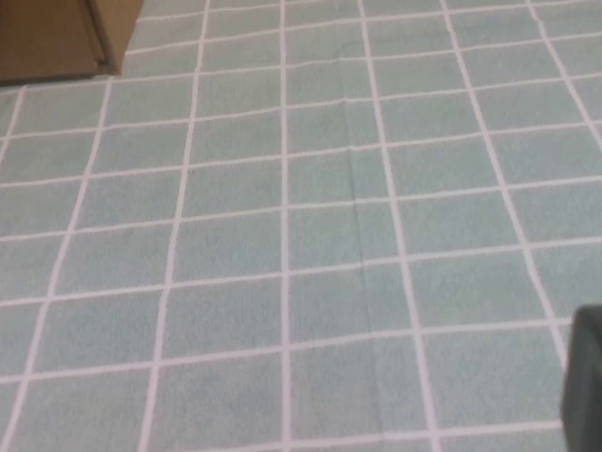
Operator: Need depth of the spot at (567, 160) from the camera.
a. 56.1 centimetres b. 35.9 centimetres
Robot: b. 35.9 centimetres
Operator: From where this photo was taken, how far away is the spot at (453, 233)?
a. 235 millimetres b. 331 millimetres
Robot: b. 331 millimetres
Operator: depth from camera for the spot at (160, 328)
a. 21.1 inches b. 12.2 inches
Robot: b. 12.2 inches
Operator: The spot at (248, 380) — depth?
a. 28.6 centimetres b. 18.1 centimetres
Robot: a. 28.6 centimetres
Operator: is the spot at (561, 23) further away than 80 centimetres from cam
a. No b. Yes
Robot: a. No
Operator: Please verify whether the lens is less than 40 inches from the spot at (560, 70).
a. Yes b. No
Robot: a. Yes
